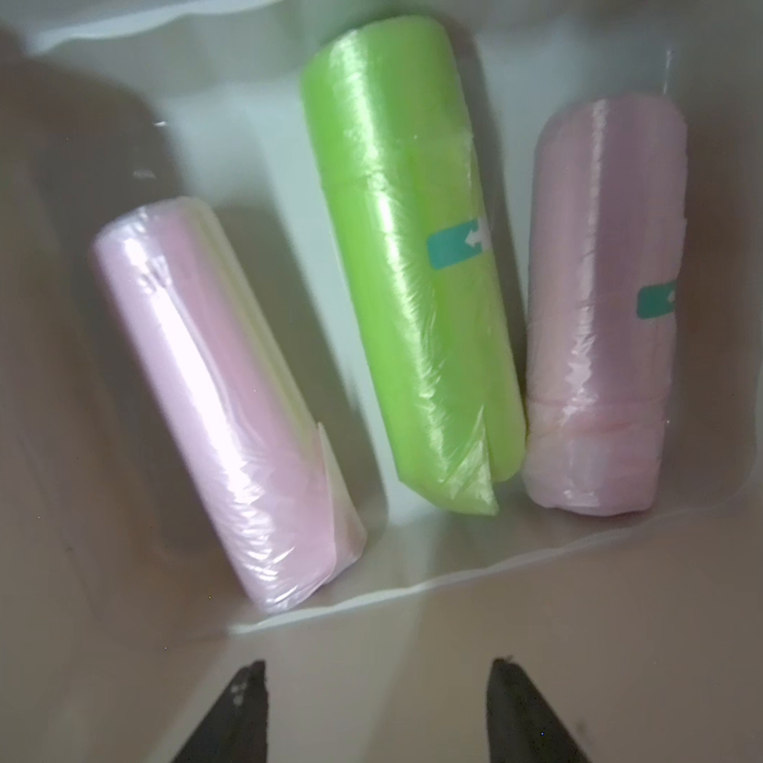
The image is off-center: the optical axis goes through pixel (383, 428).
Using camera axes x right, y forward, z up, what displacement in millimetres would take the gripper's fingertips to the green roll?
[-1, 38, 138]
